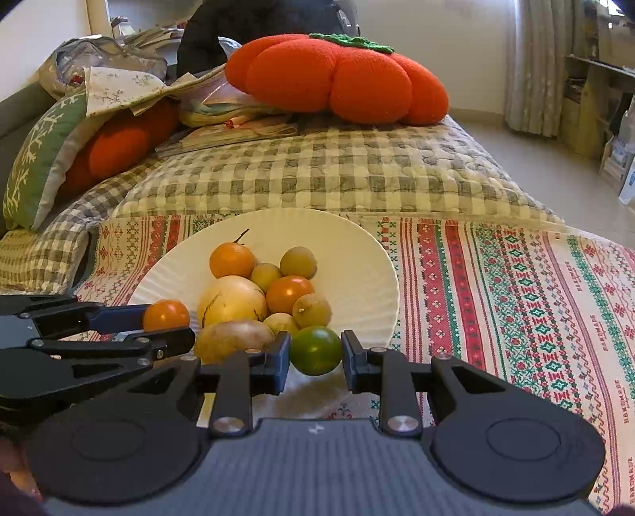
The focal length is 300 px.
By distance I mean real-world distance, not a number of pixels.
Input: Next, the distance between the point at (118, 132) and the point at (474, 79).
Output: 214.0 cm
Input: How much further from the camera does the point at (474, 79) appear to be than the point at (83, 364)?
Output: 142.8 cm
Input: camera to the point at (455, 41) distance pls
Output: 136.6 cm
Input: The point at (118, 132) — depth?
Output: 41.6 cm
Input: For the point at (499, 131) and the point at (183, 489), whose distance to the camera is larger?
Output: The point at (499, 131)
